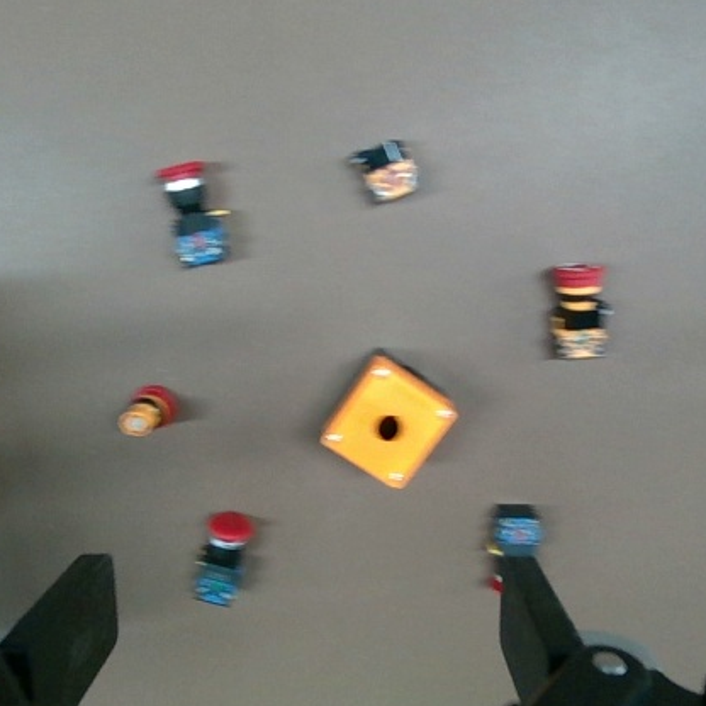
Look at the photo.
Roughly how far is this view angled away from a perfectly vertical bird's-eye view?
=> 14 deg
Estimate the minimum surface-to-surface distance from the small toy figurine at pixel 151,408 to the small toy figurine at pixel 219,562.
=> 9 cm
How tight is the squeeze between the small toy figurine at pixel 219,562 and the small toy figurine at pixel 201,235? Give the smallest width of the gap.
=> 22 cm
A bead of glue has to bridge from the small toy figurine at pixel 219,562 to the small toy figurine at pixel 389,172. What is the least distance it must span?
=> 30 cm
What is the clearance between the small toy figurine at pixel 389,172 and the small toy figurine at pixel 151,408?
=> 24 cm
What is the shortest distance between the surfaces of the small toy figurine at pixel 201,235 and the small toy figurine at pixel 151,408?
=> 12 cm
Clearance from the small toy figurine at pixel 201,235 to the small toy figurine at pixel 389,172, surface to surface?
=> 10 cm
